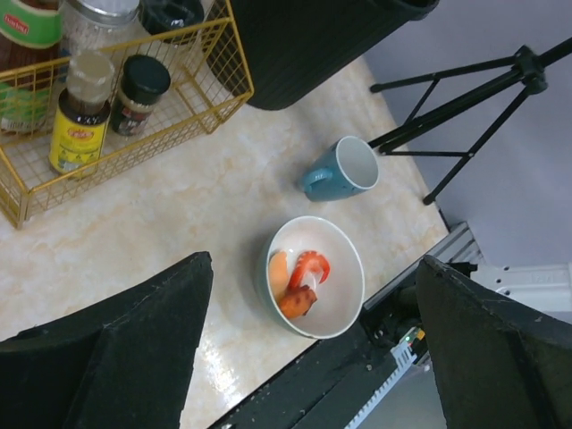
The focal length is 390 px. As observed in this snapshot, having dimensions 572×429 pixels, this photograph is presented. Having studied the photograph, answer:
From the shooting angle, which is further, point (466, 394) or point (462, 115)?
point (462, 115)

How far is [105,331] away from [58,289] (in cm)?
37.0

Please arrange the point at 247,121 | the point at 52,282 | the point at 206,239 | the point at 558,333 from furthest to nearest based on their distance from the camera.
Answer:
the point at 247,121, the point at 206,239, the point at 52,282, the point at 558,333

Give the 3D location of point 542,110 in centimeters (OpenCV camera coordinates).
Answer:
(46.1, -18.8, 66.2)

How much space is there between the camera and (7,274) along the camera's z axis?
1.228ft

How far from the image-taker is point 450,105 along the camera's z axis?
56.5 cm

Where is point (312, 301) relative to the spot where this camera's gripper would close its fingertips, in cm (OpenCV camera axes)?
(2.7, 9.9, 37.5)

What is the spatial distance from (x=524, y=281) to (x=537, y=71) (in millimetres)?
280

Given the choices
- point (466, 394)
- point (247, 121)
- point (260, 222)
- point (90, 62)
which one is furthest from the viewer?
point (247, 121)

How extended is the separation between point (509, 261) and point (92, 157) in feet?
2.660

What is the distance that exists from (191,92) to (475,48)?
1.757ft

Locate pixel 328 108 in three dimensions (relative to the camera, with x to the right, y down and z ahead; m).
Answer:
(0.078, -0.193, 0.702)

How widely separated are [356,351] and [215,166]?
337mm

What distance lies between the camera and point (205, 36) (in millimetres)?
424

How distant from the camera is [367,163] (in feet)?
1.854

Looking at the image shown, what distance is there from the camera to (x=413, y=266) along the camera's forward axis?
0.706 meters

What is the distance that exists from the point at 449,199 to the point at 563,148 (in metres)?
0.250

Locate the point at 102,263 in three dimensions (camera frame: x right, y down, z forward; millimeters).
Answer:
(-194, 52, 421)

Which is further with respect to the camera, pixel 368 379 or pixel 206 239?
pixel 368 379

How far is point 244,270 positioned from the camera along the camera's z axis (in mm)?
511

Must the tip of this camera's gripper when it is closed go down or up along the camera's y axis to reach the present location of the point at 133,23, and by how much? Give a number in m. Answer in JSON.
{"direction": "up", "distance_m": 0.181}

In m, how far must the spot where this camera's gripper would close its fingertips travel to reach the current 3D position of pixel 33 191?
0.260

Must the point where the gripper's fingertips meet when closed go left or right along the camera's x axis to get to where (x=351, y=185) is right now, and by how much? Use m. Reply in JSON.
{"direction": "right", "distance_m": 0.081}

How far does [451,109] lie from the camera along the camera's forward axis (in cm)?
56.7

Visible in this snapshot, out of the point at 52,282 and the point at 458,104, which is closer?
the point at 52,282

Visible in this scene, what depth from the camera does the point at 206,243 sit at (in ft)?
1.619

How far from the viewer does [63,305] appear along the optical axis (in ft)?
1.284
